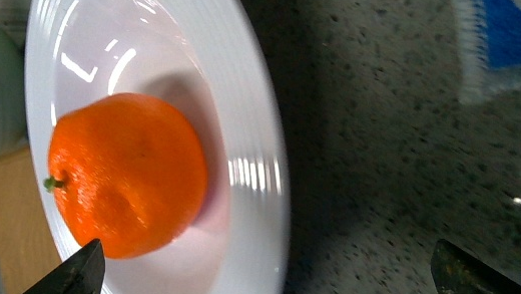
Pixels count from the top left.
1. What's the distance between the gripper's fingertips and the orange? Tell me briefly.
6.7 cm, roughly.
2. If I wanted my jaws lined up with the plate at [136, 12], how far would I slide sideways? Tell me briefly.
Just about 4.9 cm to the left.
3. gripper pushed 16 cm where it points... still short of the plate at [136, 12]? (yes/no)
No
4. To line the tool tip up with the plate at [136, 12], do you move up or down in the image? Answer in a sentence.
That's a move up.
